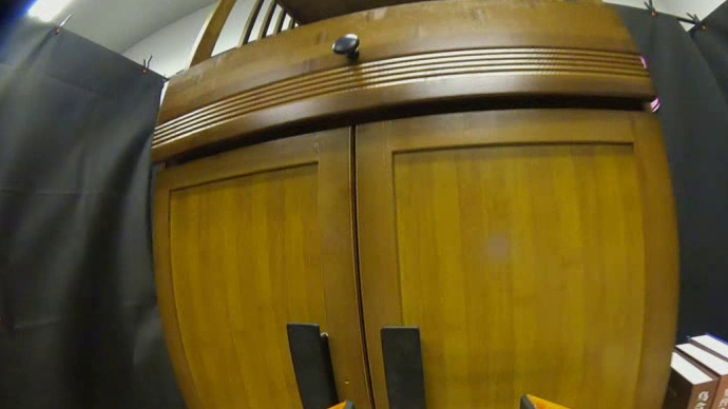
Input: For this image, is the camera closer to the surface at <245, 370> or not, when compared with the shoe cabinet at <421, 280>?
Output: no
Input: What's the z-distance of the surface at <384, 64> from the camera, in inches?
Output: That's 12.1 inches.
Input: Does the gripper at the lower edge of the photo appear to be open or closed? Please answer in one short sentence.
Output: The gripper appears to be open.
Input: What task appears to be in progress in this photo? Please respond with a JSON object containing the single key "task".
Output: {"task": "approaching the doors of a wooden cabinet, possibly to open or close them"}
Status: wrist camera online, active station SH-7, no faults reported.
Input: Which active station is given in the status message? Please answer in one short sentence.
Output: The active station is SH-7.
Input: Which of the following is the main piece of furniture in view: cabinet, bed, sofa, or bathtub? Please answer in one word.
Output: Cabinet
